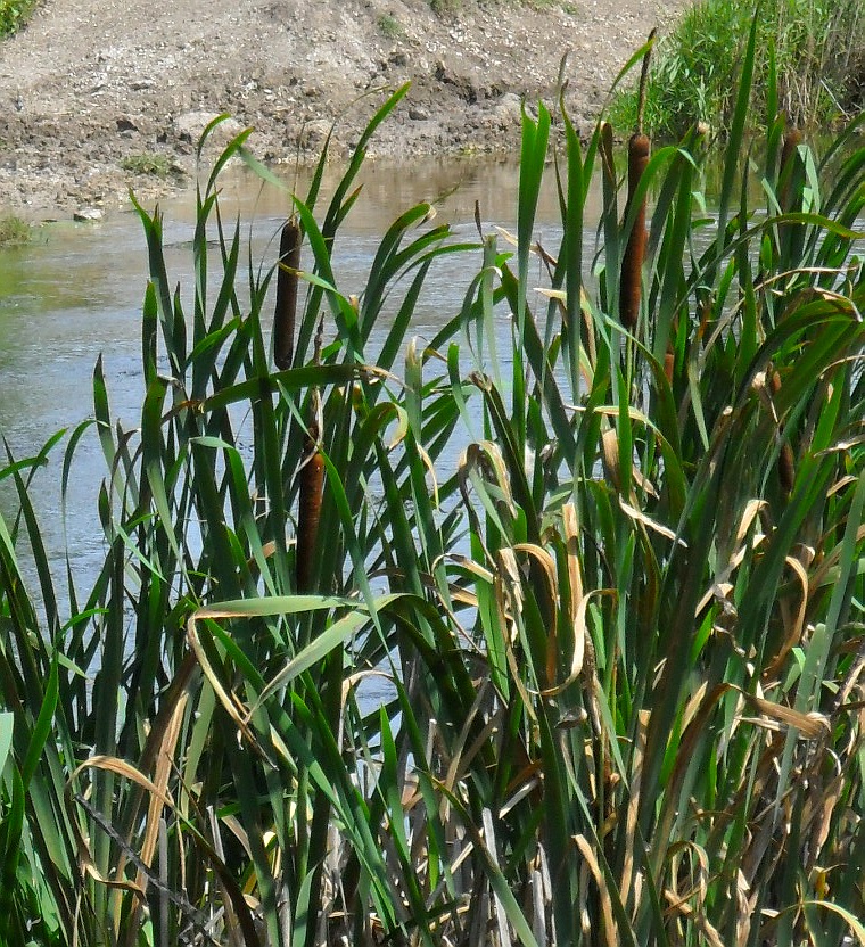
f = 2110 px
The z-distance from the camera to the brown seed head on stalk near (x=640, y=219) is 219 centimetres.
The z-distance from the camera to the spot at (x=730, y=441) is 214 centimetres.
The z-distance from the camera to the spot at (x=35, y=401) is 317 centimetres.
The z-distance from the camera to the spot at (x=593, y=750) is 217 centimetres.
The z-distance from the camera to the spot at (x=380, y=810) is 216 centimetres.
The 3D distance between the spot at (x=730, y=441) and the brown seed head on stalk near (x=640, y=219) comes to 25 centimetres.
